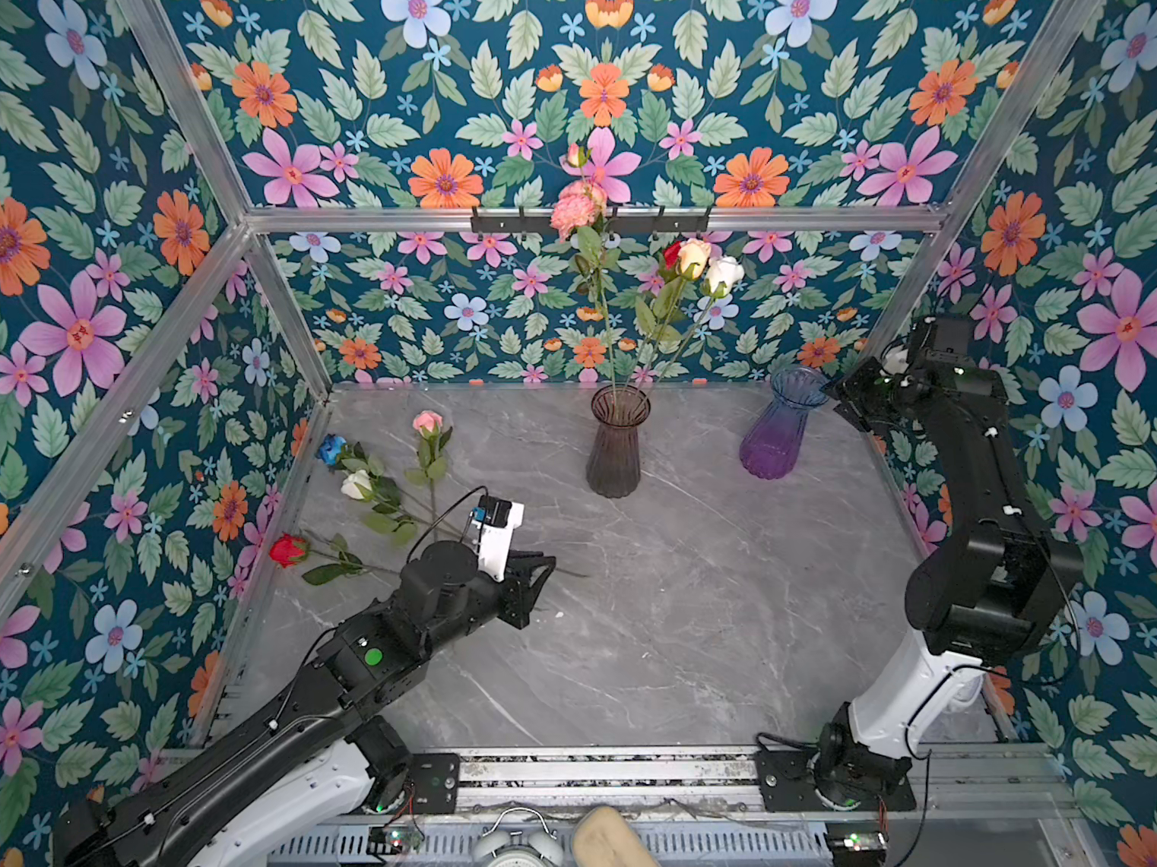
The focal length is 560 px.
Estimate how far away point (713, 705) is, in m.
0.820
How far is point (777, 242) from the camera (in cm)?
99.8
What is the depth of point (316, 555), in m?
0.965
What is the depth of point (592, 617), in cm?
90.4
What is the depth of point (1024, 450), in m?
0.822
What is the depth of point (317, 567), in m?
0.951
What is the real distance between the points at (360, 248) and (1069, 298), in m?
1.082
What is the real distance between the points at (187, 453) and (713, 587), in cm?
85.7
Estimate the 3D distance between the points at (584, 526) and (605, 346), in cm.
40.4
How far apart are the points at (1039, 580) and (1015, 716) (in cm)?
54.4
